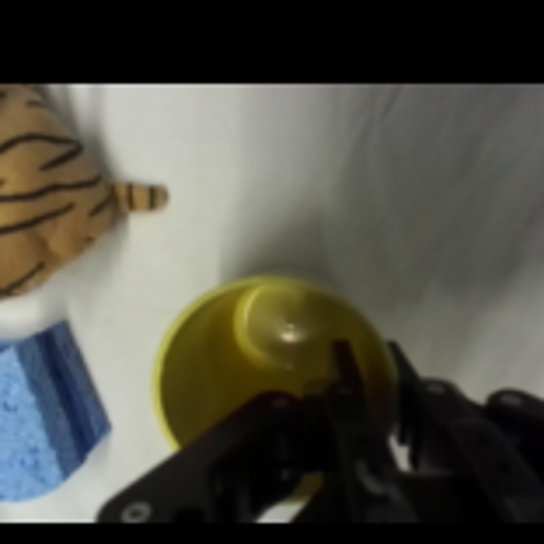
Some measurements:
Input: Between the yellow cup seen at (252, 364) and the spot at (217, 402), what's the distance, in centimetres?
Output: Approx. 3.0 cm.
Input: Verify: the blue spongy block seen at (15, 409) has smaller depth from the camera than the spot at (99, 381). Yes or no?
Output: Yes.
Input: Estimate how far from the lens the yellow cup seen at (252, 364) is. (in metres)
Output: Approx. 0.198 m.
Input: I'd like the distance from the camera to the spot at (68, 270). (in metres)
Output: Approx. 0.222 m.
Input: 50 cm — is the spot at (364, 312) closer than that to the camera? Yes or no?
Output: Yes.
